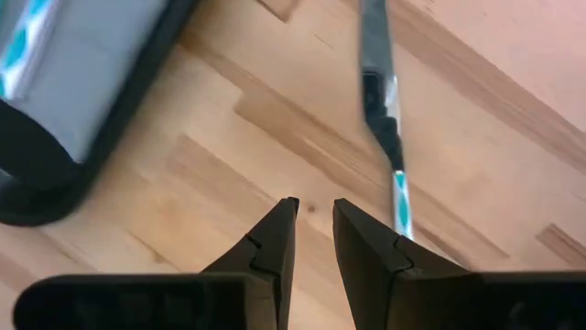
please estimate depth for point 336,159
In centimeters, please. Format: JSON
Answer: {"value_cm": 17.5}
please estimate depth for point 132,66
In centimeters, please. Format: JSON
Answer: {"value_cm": 16.4}
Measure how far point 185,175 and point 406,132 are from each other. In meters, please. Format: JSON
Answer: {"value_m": 0.137}
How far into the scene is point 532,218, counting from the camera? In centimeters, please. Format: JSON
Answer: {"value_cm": 16.4}
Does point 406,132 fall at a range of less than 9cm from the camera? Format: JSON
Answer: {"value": false}
